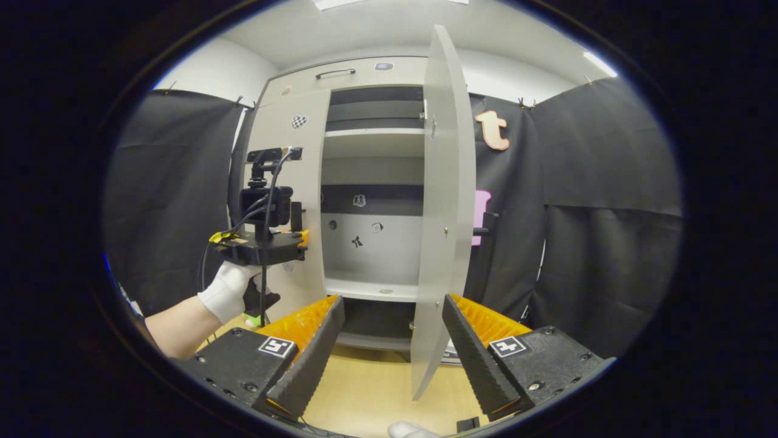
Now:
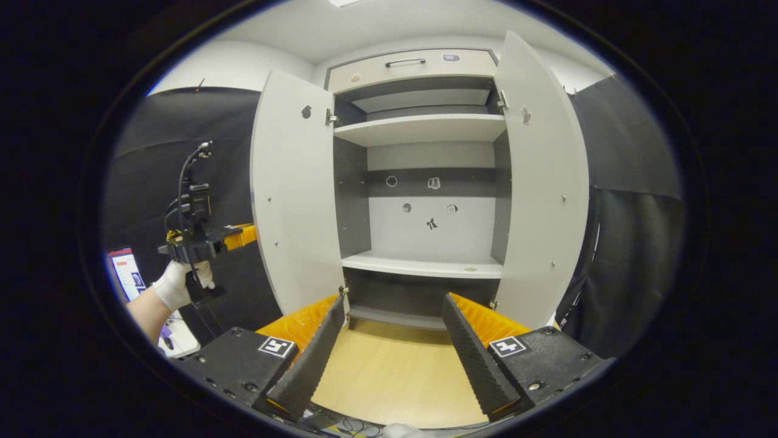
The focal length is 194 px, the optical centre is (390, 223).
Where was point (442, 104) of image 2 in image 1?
[375, 118]
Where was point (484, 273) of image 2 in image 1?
[398, 296]
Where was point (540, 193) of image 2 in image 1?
[437, 219]
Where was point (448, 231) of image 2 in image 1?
[372, 250]
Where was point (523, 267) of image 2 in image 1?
[426, 297]
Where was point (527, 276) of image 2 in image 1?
[428, 309]
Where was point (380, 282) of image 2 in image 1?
hidden
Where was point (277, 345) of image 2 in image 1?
on the gripper
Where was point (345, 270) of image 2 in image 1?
hidden
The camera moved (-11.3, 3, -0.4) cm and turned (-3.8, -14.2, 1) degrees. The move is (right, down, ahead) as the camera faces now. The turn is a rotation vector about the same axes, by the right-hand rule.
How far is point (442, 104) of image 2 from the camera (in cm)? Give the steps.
In image 1: (375, 118)
Lens distortion: too large to triangulate
Depth: about 61.1 cm
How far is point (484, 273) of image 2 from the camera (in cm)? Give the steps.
In image 1: (398, 296)
Lens distortion: too large to triangulate
Depth: about 48.1 cm
